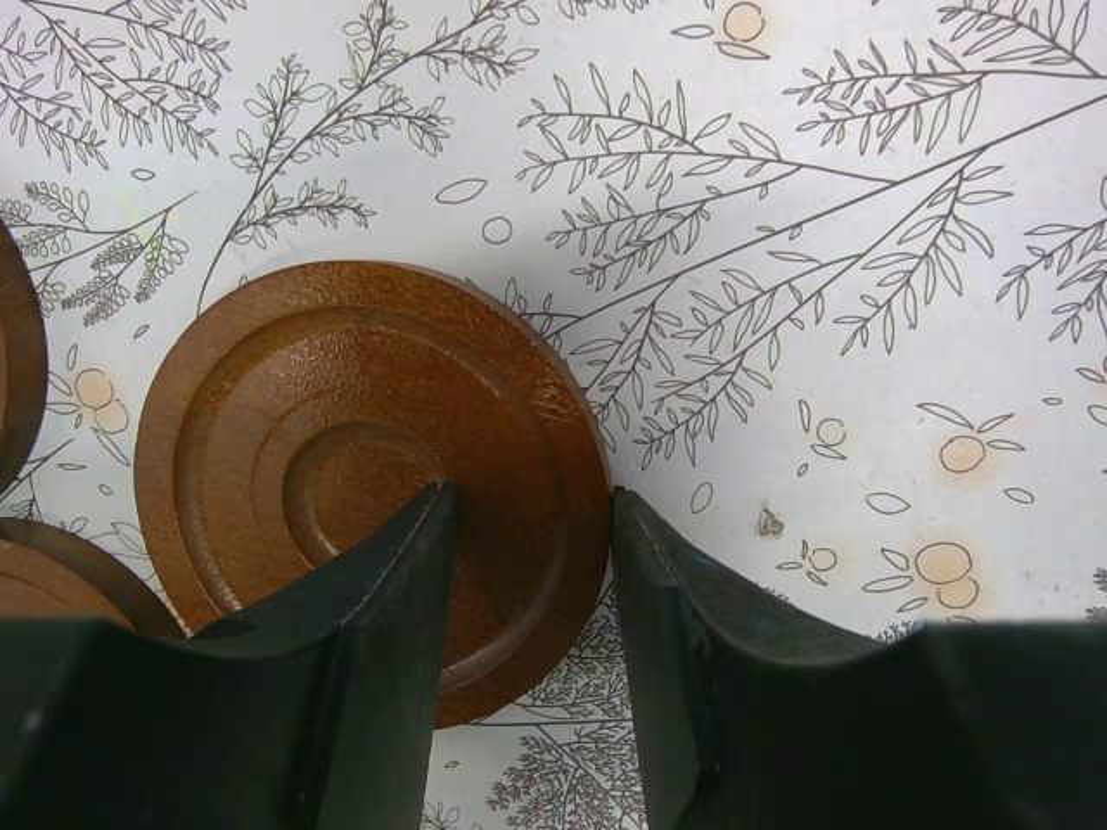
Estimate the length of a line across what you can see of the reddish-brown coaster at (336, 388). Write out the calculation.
Physical size ≈ 10.8 cm
Opposite edges: (152, 385), (604, 565)
Size in the image = √((604 − 152)² + (565 − 385)²) = 487 px
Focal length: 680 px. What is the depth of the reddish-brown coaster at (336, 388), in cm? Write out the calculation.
Depth = focal length × physical size / size in the image = 680 × 10.8 / 487 = 15.1 cm
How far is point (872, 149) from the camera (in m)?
0.13
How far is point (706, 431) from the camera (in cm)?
14.6
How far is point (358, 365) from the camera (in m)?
0.14
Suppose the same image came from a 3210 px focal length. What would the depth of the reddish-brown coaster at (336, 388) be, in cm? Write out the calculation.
Depth = focal length × physical size / size in the image = 3210 × 10.8 / 487 = 71.2 cm
